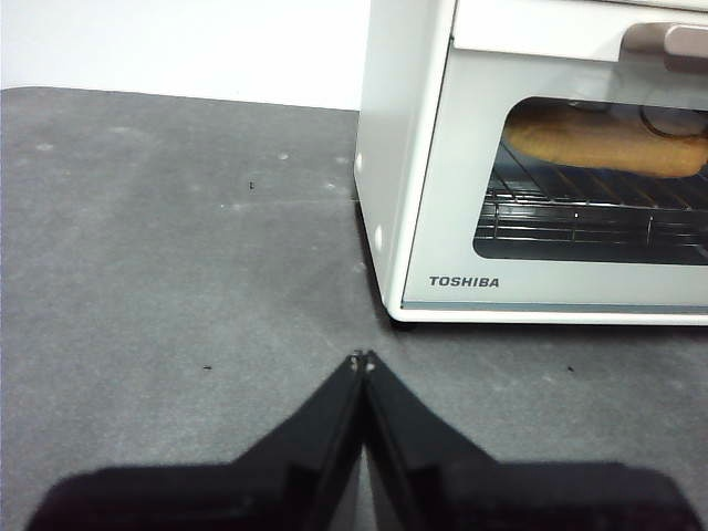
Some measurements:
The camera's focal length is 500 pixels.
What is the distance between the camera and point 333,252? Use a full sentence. Point 333,252 is at a depth of 15.3 in.
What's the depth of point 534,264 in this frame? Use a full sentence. The distance from the camera to point 534,264 is 11.0 in.
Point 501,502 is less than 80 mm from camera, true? yes
